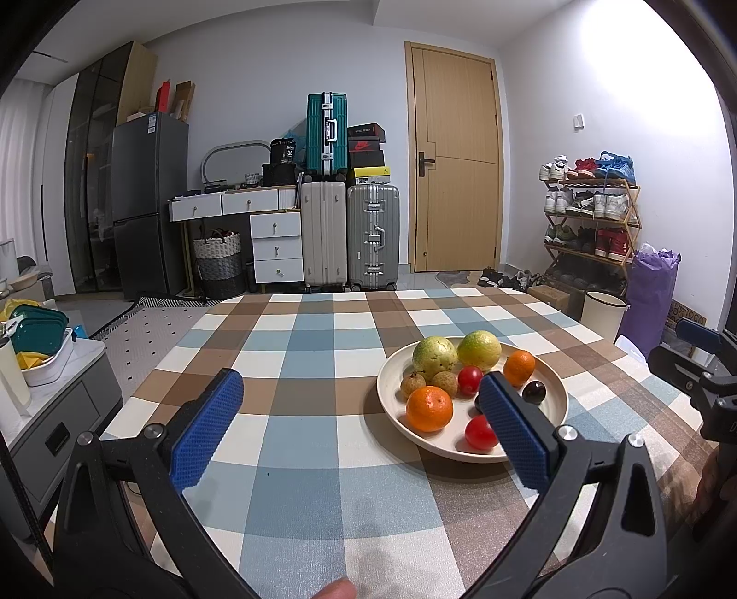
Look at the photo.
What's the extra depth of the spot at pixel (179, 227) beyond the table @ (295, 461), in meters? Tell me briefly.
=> Approximately 1.87 m.
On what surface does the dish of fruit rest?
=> It rests on a table covered with a checked cloth in white, blue and brown.
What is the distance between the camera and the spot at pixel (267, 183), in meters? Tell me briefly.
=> 2.03 m.
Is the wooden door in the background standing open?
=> No, it is closed.
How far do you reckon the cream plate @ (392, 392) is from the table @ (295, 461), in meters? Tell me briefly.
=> Just about 0.14 m.
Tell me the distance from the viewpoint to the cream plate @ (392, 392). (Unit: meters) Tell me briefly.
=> Roughly 0.31 m from the viewpoint.
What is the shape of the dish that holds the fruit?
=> Round and shallow
